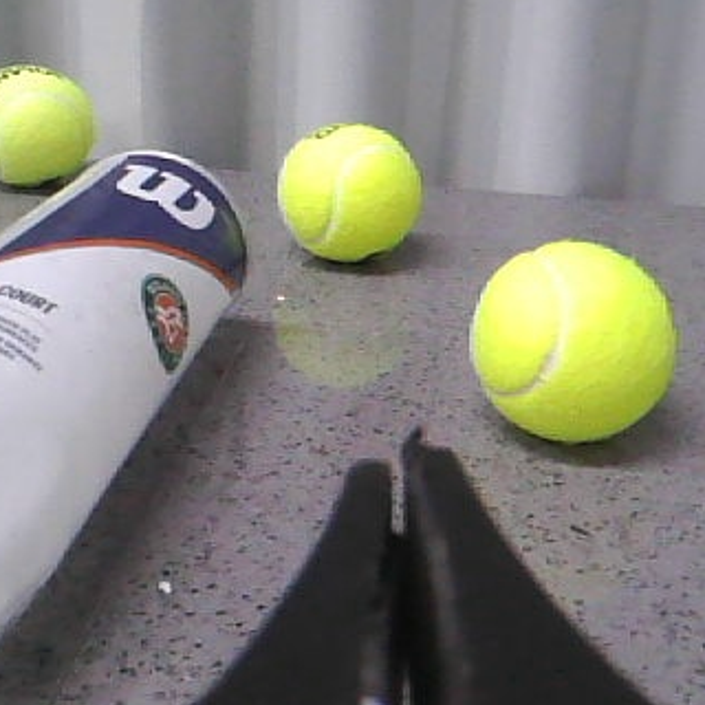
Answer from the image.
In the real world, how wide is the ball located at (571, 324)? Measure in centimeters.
6.6 centimeters
